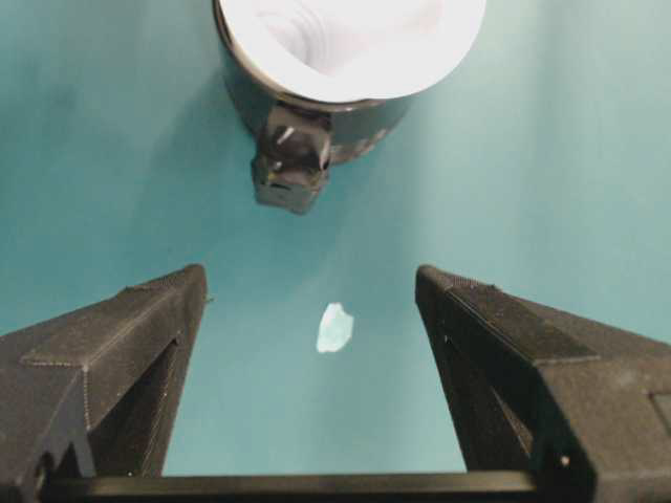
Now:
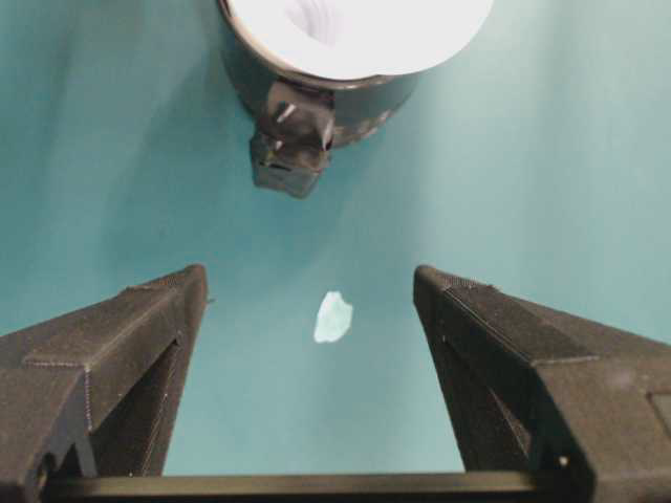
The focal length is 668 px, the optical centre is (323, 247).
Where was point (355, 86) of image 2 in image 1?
[351, 108]
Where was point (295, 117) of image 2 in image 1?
[293, 140]
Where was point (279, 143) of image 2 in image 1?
[279, 163]
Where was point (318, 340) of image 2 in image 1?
[320, 349]
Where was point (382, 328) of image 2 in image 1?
[382, 338]
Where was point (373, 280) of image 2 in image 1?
[373, 291]
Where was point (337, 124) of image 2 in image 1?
[334, 143]
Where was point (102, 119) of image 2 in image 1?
[110, 141]
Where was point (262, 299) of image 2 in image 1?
[266, 311]
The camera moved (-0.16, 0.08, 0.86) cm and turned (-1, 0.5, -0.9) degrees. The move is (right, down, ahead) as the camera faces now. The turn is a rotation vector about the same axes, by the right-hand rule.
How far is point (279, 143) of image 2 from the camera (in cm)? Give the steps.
Same point in image 1: (279, 163)
Lens distortion: small
Without the rotation = (279, 163) rotated by (1, -0.5, 0.9) degrees = (274, 150)
Disparity in y = 150 - 143 = 7 px, too small to triangulate
Depth by eye: about 16.8 cm
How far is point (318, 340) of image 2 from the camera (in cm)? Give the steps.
Same point in image 1: (320, 349)
Lens distortion: small
Without the rotation = (320, 349) rotated by (1, -0.5, 0.9) degrees = (313, 337)
Disparity in x = 313 - 318 = -5 px, too small to triangulate
Depth by eye: about 23.2 cm
